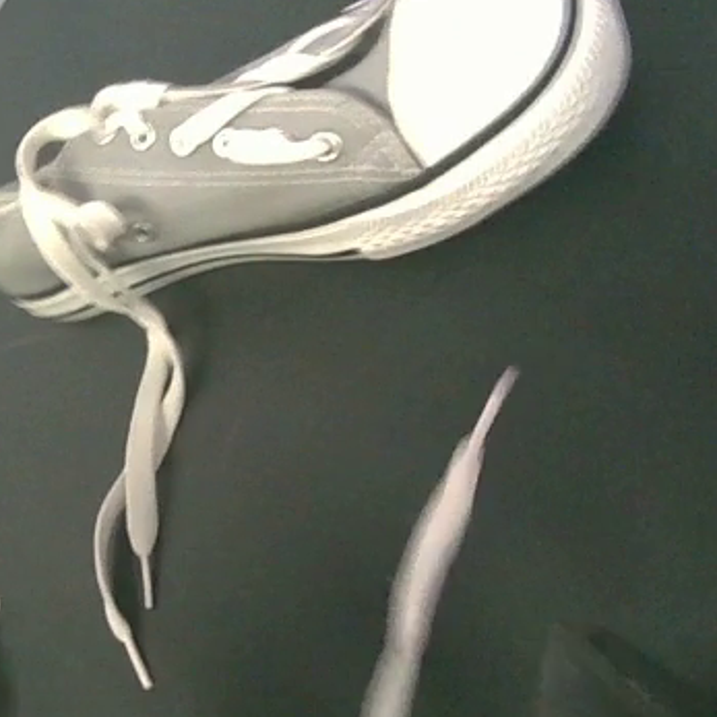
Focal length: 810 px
What is the full left/right, up/down, forward/back move of the jaws toward the shoe at (389, 129) (centimeters)? Just the number. Positive means right and up and forward.
[3.2, 3.7, 16.6]
